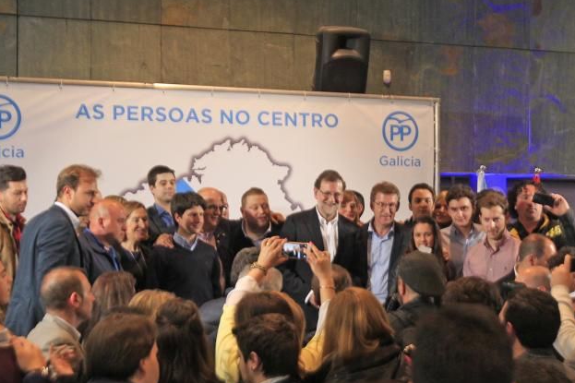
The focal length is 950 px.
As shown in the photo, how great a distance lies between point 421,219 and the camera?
5637mm

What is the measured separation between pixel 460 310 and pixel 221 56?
698 cm

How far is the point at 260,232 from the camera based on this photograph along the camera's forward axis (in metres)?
6.24

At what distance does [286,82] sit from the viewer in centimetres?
842

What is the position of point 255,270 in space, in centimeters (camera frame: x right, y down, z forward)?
(-13, 32, 386)

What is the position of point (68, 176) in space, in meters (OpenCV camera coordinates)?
(-1.08, -0.07, 4.73)

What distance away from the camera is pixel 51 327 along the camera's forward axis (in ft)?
10.3

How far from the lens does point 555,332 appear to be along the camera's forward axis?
2.86 meters

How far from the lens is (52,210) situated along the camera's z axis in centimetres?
464

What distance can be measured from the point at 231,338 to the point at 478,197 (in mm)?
3611

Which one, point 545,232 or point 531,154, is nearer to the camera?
point 545,232

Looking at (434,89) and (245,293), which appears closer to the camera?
(245,293)

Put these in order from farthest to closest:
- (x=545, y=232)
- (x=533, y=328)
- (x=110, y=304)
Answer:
1. (x=545, y=232)
2. (x=110, y=304)
3. (x=533, y=328)

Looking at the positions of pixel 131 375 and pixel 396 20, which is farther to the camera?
pixel 396 20

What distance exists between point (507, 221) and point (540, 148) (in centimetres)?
262

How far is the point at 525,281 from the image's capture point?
4.04 m

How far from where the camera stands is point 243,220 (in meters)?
6.32

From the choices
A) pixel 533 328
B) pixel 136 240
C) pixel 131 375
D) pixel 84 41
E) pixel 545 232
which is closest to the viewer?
pixel 131 375

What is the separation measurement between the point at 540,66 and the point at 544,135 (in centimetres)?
65

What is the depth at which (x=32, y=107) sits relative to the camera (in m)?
7.00

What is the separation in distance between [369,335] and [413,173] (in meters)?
4.96

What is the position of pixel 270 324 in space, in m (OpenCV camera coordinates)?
(-0.05, 0.37, 2.62)

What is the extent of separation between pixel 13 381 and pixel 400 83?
21.4ft
